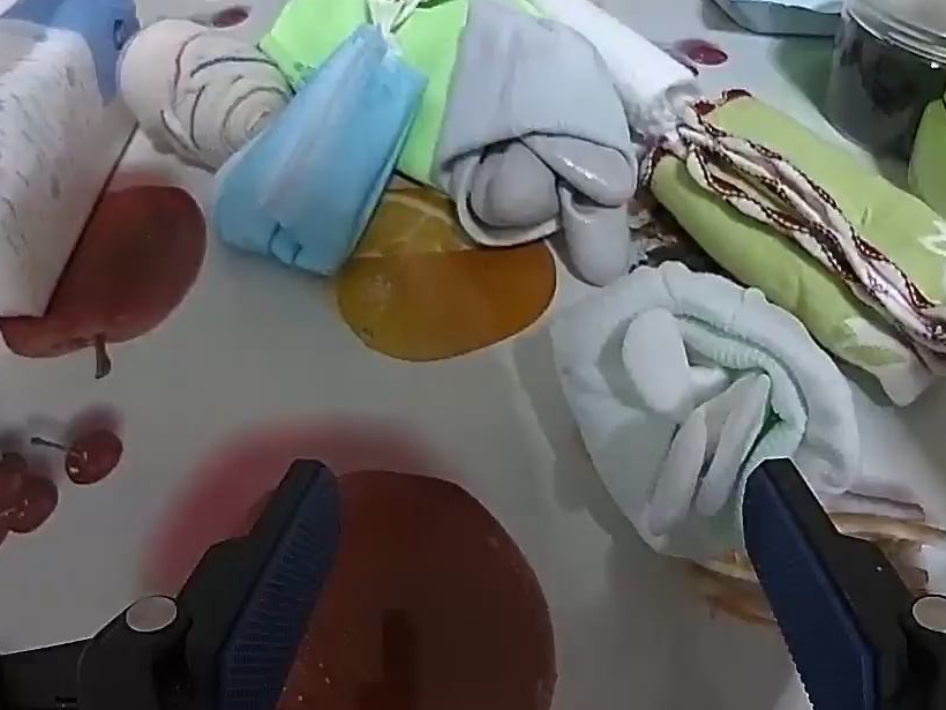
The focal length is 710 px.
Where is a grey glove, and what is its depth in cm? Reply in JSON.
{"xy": [539, 148], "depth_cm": 19.3}
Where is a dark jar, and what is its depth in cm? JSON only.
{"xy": [908, 44], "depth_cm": 22.3}
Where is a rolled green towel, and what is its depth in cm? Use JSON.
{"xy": [816, 240], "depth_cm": 18.0}
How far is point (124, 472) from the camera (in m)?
0.161
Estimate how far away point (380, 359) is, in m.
0.188
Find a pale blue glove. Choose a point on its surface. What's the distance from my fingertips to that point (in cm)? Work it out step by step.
Where the fingertips would meet: at (535, 470), depth ≈ 13.1 cm
Pale blue glove: at (689, 390), depth ≈ 12.8 cm
Forward = object depth - fingertip depth = 12.8 - 13.1 = -0.3 cm
Right of the fingertips ≈ 2.8 cm
Down from the fingertips ≈ -1.5 cm
Distance = √(forward² + right² + down²) = √((-0.3)² + 2.8² + (-1.5)²) = 3.2 cm
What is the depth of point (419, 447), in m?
0.170
